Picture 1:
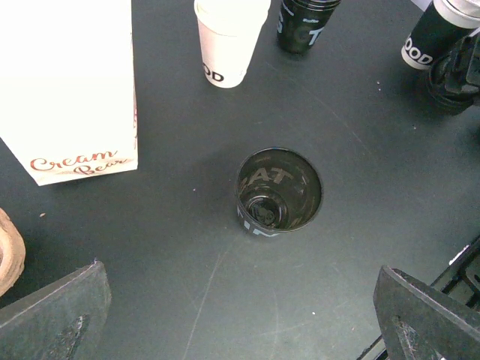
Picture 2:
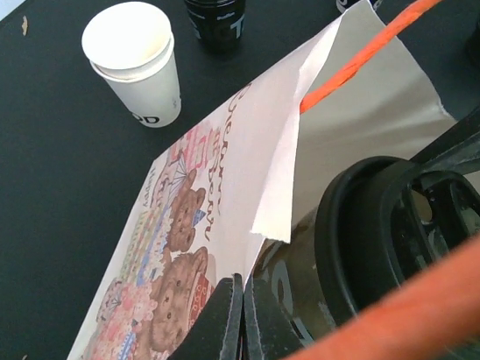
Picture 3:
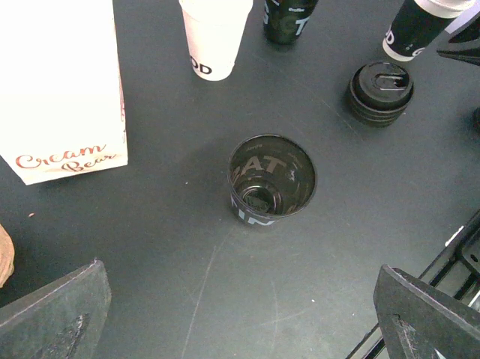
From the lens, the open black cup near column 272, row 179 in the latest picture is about 0.35 m away.
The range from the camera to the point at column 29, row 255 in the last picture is 0.31 m.
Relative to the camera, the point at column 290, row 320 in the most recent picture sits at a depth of 0.32 m.
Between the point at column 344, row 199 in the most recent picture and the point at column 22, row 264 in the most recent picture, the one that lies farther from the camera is the point at column 344, row 199 in the most recent picture.
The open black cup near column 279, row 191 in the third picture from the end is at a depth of 0.36 m.
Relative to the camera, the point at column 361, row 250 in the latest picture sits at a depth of 0.36 m.
